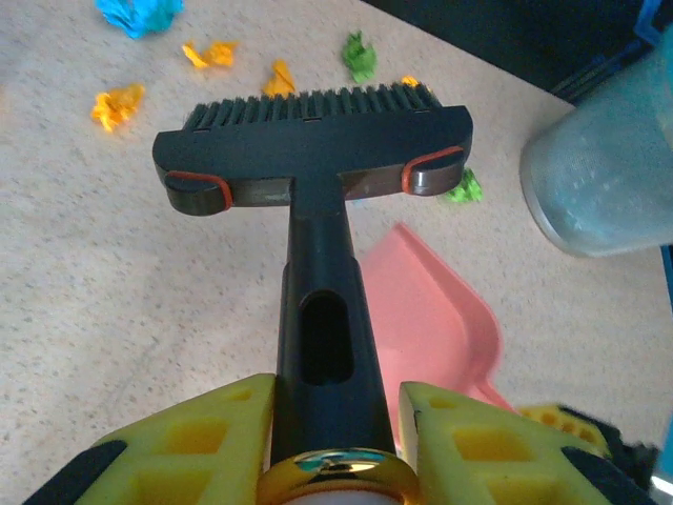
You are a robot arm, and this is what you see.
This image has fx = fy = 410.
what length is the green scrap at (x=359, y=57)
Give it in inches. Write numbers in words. two inches
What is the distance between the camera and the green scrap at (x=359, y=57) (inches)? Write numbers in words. twenty inches
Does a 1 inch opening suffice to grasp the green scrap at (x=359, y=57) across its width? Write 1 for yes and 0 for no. 0
